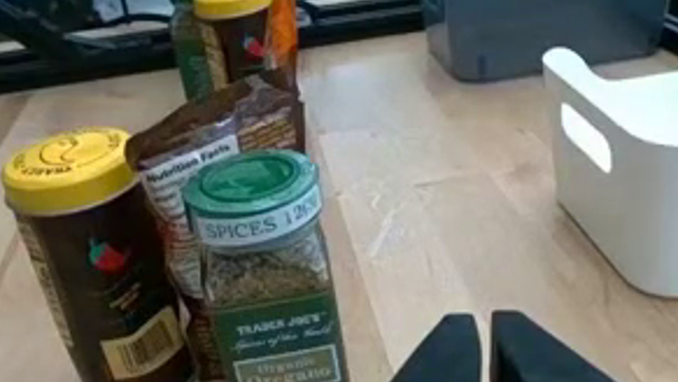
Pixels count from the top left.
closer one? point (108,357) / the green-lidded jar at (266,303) the green-lidded jar at (266,303)
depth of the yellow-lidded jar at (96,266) around 0.282 m
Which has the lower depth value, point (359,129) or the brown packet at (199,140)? the brown packet at (199,140)
